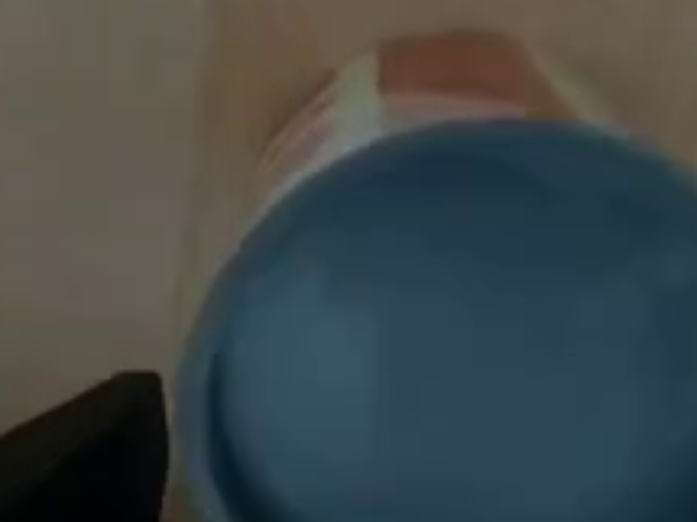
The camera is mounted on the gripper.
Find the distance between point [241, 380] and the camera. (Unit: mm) ~120 mm.
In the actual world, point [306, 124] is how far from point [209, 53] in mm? ~25 mm.
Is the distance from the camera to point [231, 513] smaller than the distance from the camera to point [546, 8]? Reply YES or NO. YES.
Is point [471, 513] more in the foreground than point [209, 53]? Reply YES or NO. YES.
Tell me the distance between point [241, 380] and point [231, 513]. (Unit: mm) ~15 mm.
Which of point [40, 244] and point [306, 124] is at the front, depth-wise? Point [306, 124].
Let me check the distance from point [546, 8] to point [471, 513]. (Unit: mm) ~77 mm.
